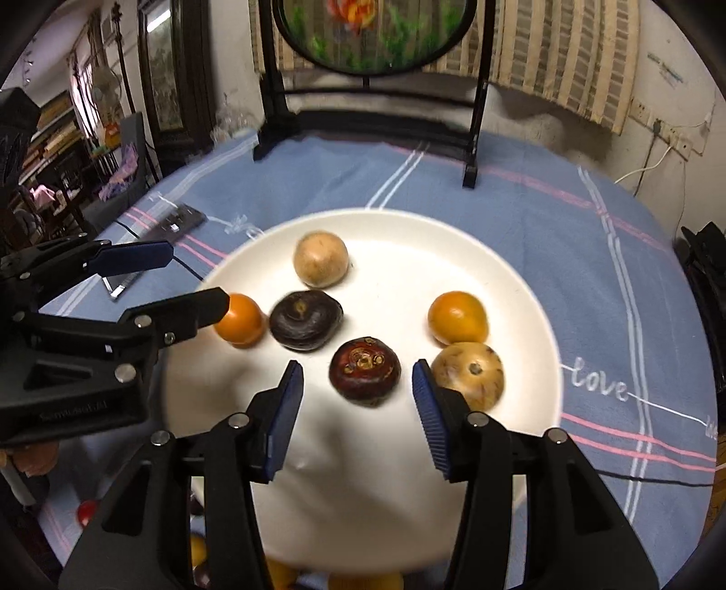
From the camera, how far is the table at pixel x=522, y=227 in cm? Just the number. 26.9
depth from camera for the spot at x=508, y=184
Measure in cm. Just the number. 32.7
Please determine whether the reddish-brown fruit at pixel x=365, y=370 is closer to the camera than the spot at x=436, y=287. Yep.
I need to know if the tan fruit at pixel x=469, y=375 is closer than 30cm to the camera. Yep.
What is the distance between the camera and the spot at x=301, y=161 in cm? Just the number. 36.7
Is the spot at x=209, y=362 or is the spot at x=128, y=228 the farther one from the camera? spot at x=128, y=228
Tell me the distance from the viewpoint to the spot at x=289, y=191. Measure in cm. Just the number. 31.1
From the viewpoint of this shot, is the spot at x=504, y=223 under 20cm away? Nope.
